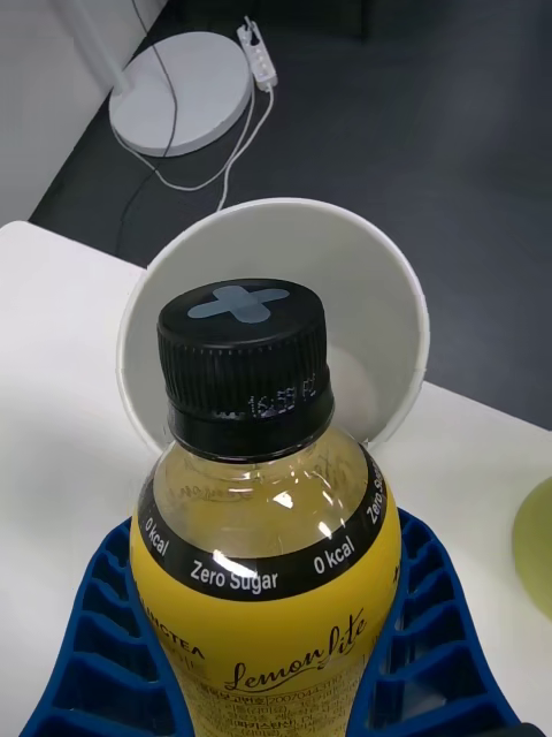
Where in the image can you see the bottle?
(259, 541)

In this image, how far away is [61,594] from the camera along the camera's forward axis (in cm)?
50.1

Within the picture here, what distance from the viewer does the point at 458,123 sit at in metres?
1.40

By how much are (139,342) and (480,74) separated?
165.4cm

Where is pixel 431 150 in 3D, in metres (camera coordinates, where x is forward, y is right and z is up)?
(1.393, 0.498, 0.689)

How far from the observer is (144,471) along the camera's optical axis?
52.5 centimetres

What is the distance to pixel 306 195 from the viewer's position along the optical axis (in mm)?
1436

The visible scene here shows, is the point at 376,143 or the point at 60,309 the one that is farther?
the point at 376,143

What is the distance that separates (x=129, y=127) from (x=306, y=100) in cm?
65.6

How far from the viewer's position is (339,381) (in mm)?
497

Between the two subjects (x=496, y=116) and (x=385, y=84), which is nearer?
(x=496, y=116)

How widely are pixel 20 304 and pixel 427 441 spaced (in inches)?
22.48

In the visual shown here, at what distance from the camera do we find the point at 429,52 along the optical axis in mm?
1522

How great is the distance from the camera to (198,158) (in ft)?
5.20

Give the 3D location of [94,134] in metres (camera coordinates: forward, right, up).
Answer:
(1.744, -0.689, 0.926)

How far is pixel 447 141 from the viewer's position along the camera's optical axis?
4.566 feet

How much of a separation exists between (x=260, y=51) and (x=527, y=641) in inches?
74.42

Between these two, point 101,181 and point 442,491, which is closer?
point 442,491
